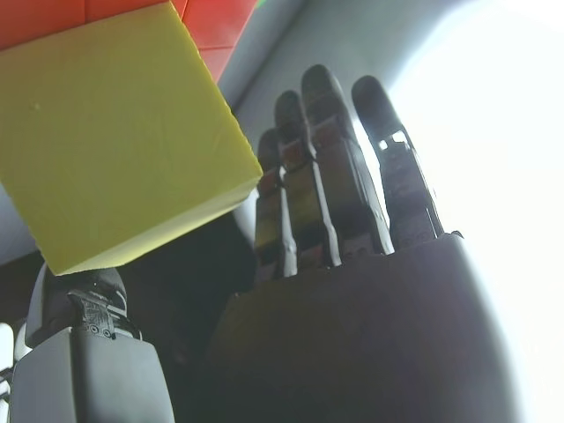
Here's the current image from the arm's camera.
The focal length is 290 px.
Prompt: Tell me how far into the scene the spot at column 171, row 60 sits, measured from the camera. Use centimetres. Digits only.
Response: 8.7

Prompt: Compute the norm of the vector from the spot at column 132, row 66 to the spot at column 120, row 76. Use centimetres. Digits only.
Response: 0.5

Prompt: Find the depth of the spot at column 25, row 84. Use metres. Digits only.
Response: 0.079

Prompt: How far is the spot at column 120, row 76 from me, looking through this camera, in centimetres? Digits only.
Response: 8.4

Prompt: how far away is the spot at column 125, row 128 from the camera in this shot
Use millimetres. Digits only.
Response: 83

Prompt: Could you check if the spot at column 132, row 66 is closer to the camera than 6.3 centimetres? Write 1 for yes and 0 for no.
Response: 0

